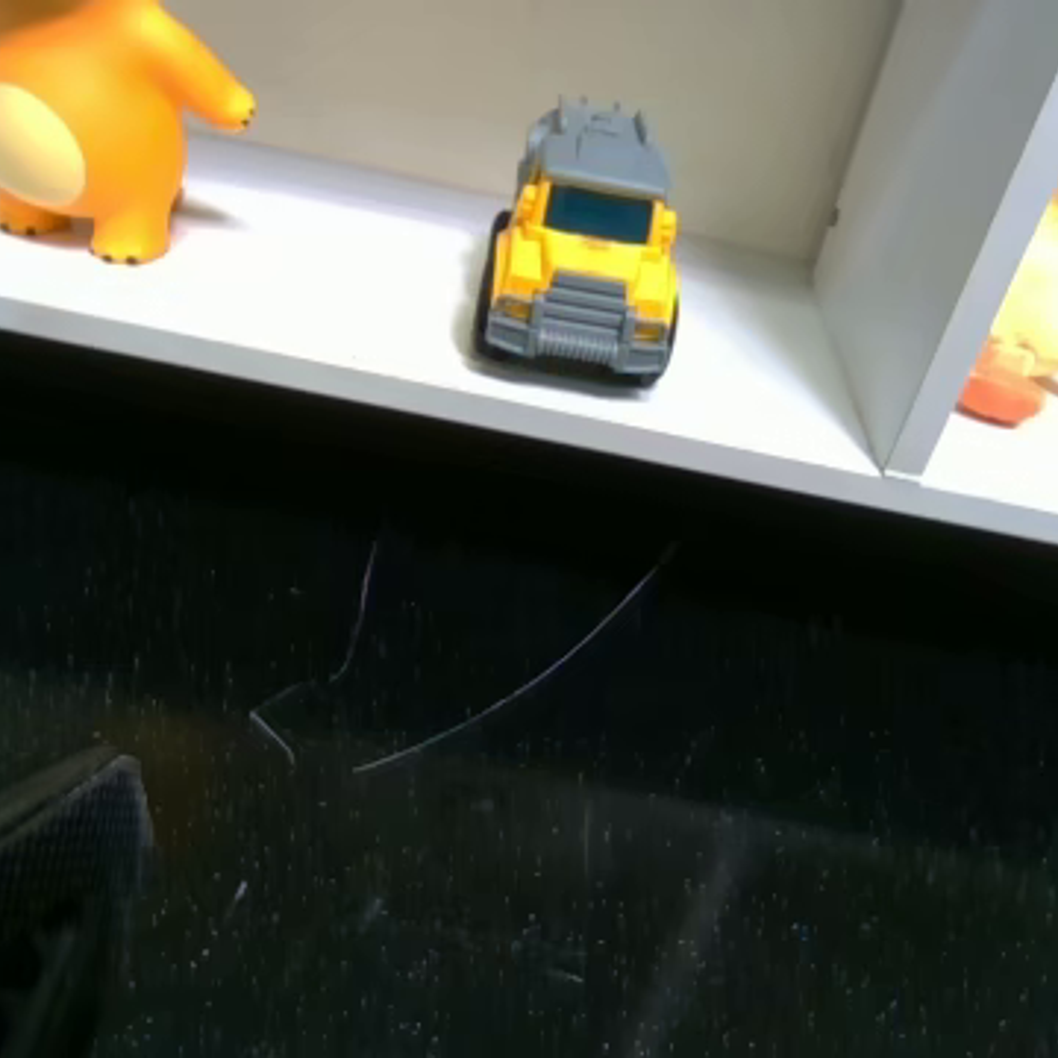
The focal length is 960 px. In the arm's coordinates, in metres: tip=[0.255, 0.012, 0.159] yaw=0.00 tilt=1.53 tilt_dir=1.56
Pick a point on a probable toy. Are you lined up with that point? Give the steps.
Probable toy: pixel (89, 69)
Going straight down, the gripper lands: below the picture
Error right in the picture ≈ -0.163 m
Error up in the picture ≈ 0.242 m
Picture right, in the arm's axes = (cos(yaw), sin(yaw)) = (cos(0.00), sin(0.00)) = (1.000, 0.000)
Picture up, in the arm's axes = (-sin(yaw), cos(yaw)) = (0.000, 1.000)
Move = error right × picture right + error up × picture up = -0.163 × (1.000, 0.000) + 0.242 × (0.000, 1.000) = (-0.163, 0.242) m
Goal = tip + move = (0.255, 0.012) + (-0.163, 0.242) = (0.092, 0.254) m
Distance to move = √((-0.163)² + 0.242²) = 0.292 m
Lined up (within 0.02 m)? 0.292 ≥ 0.02, so no
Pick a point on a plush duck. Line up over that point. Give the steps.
Plush duck: pixel (1056, 312)
Going straight down, the gripper lands: below the picture
Error right in the picture ≈ 0.173 m
Error up in the picture ≈ 0.291 m
Picture right, in the arm's axes = (cos(yaw), sin(yaw)) = (cos(0.00), sin(0.00)) = (1.000, 0.000)
Picture up, in the arm's axes = (-sin(yaw), cos(yaw)) = (0.000, 1.000)
Move = error right × picture right + error up × picture up = 0.173 × (1.000, 0.000) + 0.291 × (0.000, 1.000) = (0.173, 0.291) m
Goal = tip + move = (0.255, 0.012) + (0.173, 0.291) = (0.428, 0.303) m
Distance to move = √(0.173² + 0.291²) = 0.339 m
Lined up before moving (within 0.02 m)? 0.339 ≥ 0.02, so no
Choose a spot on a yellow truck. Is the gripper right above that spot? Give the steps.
Yellow truck: pixel (580, 295)
Going straight down, the gripper lands: below the picture
Error right in the picture ≈ -0.003 m
Error up in the picture ≈ 0.216 m
Picture right, in the arm's axes = (cos(yaw), sin(yaw)) = (cos(0.00), sin(0.00)) = (1.000, 0.000)
Picture up, in the arm's axes = (-sin(yaw), cos(yaw)) = (0.000, 1.000)
Move = error right × picture right + error up × picture up = -0.003 × (1.000, 0.000) + 0.216 × (0.000, 1.000) = (-0.003, 0.216) m
Goal = tip + move = (0.255, 0.012) + (-0.003, 0.216) = (0.252, 0.228) m
Distance to move = √((-0.003)² + 0.216²) = 0.216 m
Lined up (within 0.02 m)? 0.216 ≥ 0.02, so no
